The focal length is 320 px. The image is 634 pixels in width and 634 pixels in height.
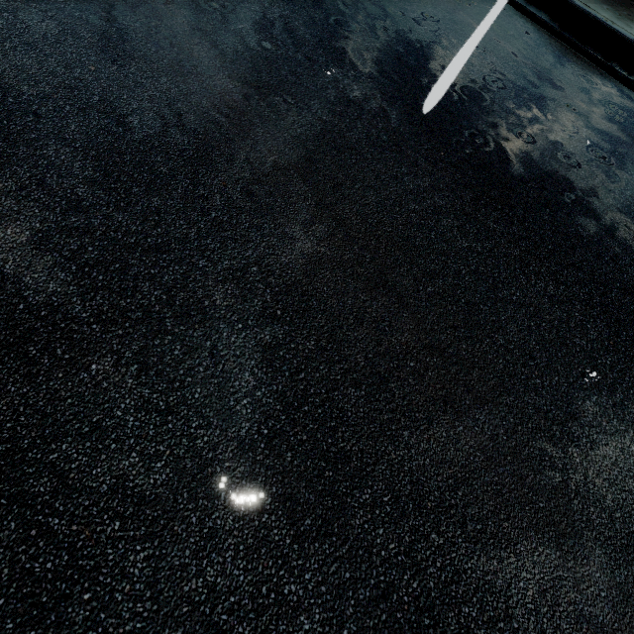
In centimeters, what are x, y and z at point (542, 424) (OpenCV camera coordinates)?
(100, 48, 141)

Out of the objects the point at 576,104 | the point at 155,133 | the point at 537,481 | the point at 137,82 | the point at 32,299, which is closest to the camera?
the point at 32,299

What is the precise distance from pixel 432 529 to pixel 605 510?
2.57 feet

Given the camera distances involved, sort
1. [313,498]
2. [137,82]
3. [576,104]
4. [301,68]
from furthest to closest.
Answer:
[576,104] → [301,68] → [137,82] → [313,498]

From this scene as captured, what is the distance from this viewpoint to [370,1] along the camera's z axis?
353 cm

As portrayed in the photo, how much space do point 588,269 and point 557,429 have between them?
1.22 meters

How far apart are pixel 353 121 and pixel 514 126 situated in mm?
1616

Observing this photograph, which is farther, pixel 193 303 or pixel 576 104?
pixel 576 104

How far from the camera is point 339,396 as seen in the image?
4.14 feet

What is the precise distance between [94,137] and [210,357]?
1378 millimetres

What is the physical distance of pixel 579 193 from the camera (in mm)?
2479

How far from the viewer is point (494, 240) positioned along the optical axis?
1964mm

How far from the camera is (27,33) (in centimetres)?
193

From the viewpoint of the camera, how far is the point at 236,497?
102 cm

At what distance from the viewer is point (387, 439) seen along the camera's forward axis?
48.1 inches

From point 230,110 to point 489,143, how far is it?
6.63 feet

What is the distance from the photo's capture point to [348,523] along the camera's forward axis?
3.47 feet

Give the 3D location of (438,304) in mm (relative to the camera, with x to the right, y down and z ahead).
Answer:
(616, -63, 1608)

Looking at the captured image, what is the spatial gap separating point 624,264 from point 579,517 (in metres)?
1.80

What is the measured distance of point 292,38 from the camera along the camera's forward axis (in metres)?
2.68

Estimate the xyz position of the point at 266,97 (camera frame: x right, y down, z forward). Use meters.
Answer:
(-0.34, -1.50, 2.16)

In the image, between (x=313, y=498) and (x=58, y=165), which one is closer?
(x=313, y=498)

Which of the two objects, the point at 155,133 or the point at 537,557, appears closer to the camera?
the point at 537,557
